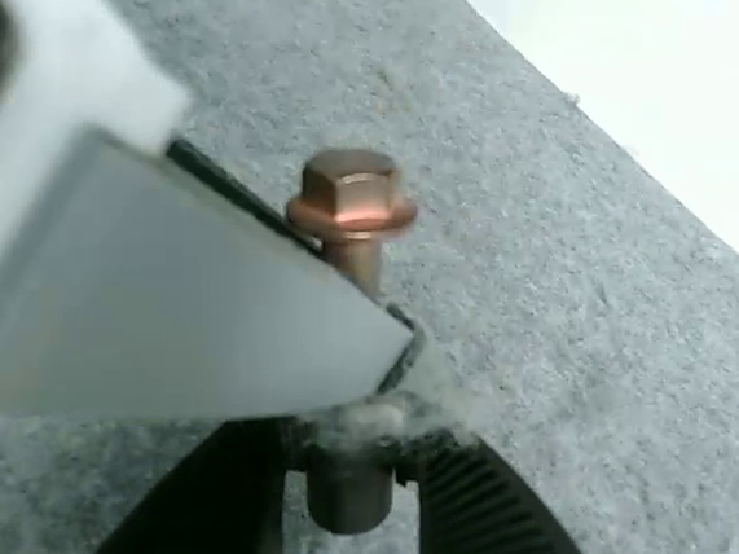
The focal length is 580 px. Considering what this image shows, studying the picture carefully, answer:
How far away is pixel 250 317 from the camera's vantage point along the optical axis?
76 millimetres

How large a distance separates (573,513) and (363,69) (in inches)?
10.94

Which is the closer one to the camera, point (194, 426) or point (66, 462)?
point (66, 462)

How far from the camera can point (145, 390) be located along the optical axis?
6.7 cm

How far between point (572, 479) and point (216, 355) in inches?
7.94

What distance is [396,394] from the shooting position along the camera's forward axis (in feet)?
0.38

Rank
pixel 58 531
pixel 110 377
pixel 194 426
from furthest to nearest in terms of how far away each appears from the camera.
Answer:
1. pixel 194 426
2. pixel 58 531
3. pixel 110 377

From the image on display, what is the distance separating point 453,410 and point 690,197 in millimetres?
386

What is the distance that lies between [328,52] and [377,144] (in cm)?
8.3

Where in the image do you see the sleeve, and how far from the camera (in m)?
(347, 497), 0.117 m

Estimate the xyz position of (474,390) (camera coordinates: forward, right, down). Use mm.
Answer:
(241, 44, 47)

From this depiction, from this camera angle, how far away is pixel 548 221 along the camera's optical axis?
343 mm

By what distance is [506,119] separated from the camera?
0.40m

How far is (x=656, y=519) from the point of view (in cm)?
23.6

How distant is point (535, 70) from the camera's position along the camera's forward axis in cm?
47.2

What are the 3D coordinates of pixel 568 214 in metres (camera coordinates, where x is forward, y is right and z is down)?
(0.357, 0.123, -0.039)

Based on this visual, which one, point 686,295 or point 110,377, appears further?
point 686,295

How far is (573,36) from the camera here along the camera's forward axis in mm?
449
